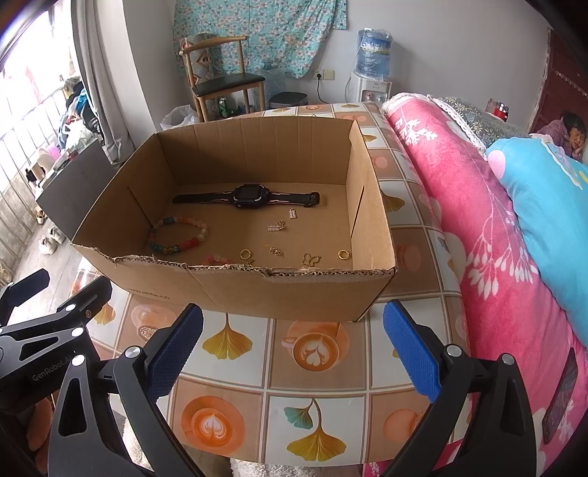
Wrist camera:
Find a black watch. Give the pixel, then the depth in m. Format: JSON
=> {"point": [244, 198], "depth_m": 0.31}
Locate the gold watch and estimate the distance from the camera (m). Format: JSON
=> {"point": null, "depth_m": null}
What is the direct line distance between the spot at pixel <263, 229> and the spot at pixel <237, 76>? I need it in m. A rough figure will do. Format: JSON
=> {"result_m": 1.31}
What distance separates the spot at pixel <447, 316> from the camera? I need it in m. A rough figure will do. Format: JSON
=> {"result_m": 0.20}
